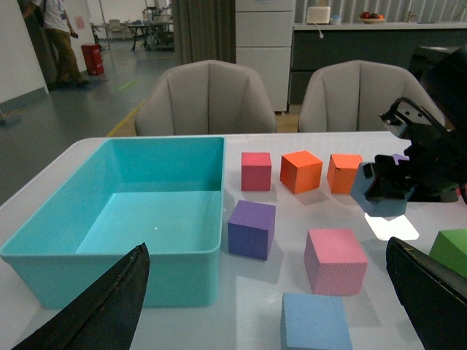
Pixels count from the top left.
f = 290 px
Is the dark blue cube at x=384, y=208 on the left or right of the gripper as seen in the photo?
right

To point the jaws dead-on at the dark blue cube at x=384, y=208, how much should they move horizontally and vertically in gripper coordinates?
right by 7.7 inches, down by 6.3 inches

